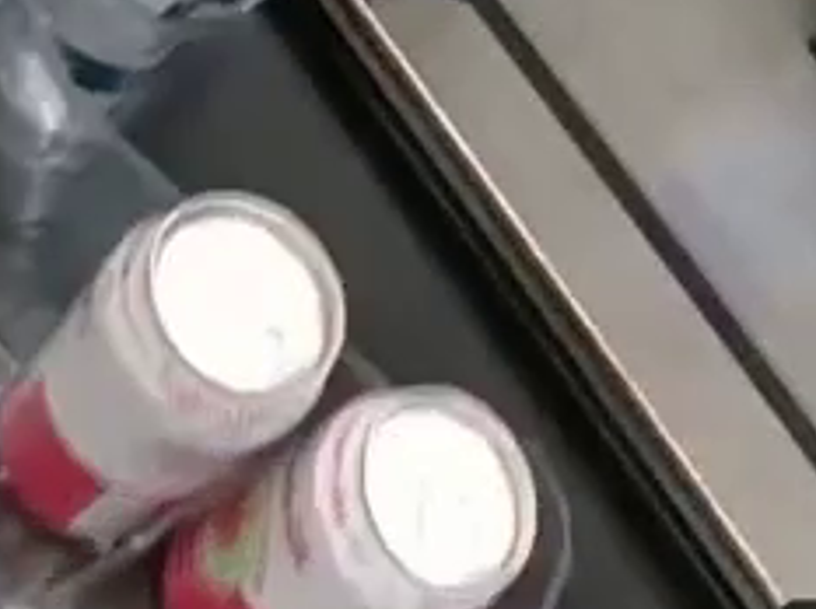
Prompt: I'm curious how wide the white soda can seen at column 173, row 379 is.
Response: 6.0 cm

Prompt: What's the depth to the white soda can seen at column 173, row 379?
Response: 27.8 cm

